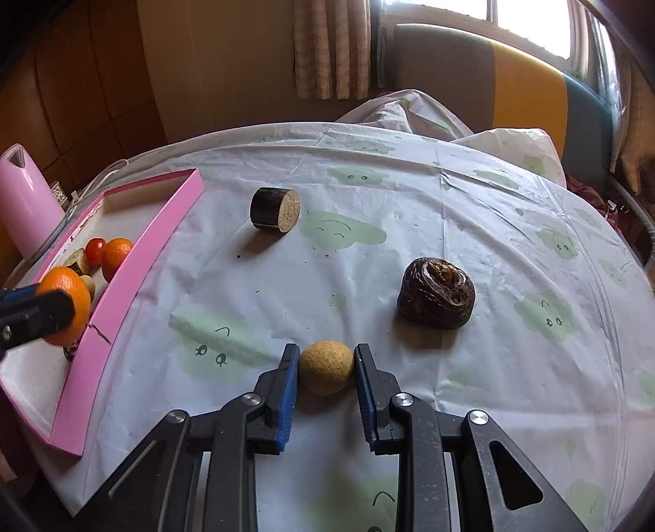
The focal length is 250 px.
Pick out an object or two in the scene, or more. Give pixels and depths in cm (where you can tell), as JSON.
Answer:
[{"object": "pink kettle", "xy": [25, 201]}, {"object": "small tan round fruit", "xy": [326, 367], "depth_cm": 10.6}, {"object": "sofa", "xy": [491, 82]}, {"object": "dark brown wrinkled fruit", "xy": [437, 293], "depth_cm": 12.4}, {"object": "dark cut cylinder", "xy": [275, 209], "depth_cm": 17.4}, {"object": "white tablecloth", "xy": [409, 205], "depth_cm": 21.4}]

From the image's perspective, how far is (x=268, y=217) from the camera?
178 mm

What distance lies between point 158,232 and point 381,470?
23.5 cm

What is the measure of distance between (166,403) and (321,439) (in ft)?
0.284

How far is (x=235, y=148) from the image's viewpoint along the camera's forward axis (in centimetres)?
32.7

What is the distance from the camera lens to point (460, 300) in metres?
0.123

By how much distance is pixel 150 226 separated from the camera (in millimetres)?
170

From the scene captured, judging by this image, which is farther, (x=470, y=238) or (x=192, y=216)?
(x=192, y=216)

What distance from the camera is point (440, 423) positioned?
0.227 ft

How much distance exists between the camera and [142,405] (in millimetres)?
105

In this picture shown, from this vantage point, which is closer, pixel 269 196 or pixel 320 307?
pixel 320 307

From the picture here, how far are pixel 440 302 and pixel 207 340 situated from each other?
0.133 meters

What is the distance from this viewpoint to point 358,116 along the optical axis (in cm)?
57.4

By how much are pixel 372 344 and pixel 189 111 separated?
1724 mm

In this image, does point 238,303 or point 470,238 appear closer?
point 238,303

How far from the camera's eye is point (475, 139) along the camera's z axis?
15.98 inches

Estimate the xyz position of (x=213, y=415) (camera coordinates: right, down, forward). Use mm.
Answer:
(-39, 44, 72)

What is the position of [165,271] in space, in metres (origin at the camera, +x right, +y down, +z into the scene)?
(-0.129, -0.012, 0.174)
